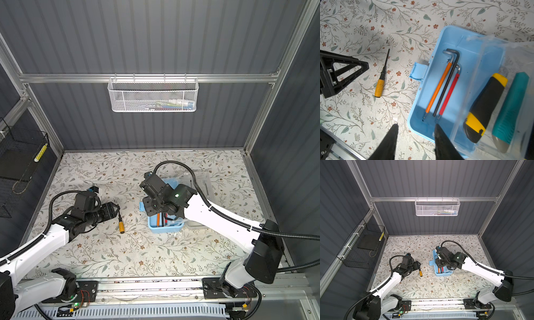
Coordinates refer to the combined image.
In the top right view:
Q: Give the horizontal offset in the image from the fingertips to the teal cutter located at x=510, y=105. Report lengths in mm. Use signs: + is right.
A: 190
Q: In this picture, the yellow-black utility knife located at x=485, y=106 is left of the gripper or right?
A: right
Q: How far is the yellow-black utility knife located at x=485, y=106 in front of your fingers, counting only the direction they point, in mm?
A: 74
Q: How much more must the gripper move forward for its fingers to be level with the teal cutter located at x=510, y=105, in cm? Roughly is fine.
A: 7
